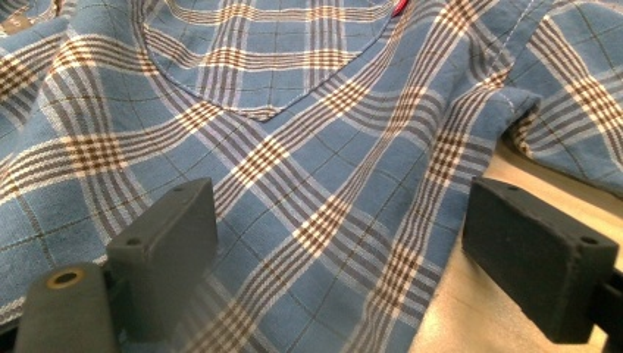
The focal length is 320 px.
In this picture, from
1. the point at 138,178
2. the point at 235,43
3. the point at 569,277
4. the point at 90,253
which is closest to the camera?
the point at 569,277

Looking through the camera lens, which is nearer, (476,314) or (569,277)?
(569,277)

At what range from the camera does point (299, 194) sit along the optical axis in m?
0.135

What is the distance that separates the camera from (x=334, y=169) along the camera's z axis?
13.9 cm

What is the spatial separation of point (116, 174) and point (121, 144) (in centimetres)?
1.4

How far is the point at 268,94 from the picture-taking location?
0.162 m

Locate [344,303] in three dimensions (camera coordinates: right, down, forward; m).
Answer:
(0.012, 0.045, 0.112)

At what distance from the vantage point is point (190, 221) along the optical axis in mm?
81

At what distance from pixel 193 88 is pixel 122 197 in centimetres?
6.8

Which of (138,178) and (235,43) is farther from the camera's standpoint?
(235,43)

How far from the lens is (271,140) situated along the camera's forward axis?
0.485 feet

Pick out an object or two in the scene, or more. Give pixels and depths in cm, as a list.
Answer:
- chest pocket (268, 50): 17.7 cm

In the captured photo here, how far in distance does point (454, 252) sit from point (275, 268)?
0.063 metres

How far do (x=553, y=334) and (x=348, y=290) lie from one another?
6.0cm

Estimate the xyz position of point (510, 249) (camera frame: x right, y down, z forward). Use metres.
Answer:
(0.051, 0.019, 0.081)

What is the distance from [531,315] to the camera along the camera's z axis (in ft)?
0.249

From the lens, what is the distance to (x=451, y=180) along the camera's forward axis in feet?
0.412

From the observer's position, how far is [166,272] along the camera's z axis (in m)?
0.069
